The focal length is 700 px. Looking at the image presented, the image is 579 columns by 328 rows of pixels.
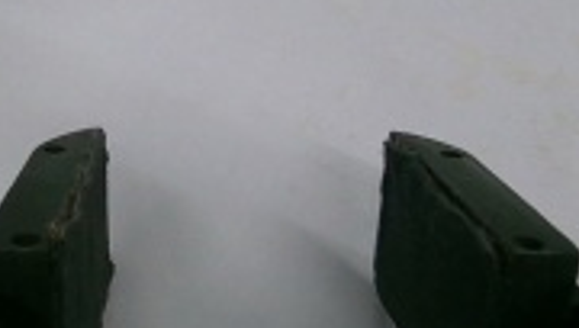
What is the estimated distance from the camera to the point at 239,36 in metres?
0.139

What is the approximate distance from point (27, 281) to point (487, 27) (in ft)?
0.373

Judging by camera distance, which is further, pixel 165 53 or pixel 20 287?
pixel 165 53

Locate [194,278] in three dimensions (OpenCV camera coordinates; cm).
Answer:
(-1.5, 1.8, 11.1)

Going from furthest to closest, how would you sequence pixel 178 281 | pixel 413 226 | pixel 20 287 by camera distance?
pixel 178 281
pixel 413 226
pixel 20 287

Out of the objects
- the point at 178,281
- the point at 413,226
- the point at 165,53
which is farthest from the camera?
the point at 165,53

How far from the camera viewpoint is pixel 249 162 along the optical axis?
0.124 m

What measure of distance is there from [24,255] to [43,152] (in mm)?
25

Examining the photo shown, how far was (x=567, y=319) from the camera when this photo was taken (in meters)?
0.073

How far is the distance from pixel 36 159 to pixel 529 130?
0.302 feet

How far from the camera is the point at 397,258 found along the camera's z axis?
94mm

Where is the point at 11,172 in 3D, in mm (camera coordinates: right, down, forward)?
(-48, 1, 115)

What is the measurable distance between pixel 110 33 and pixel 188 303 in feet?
0.187

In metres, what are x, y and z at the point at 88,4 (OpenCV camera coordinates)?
(-0.041, -0.032, 0.137)

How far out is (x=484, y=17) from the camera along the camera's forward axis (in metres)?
0.151

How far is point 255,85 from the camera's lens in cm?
13.3

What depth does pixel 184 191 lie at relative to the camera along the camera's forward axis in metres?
0.119

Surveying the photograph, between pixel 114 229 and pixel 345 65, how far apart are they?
56 mm

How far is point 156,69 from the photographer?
13.1 centimetres

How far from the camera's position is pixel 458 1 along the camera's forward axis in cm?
15.3

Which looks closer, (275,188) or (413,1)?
(275,188)

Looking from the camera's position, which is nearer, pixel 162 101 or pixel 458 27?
pixel 162 101
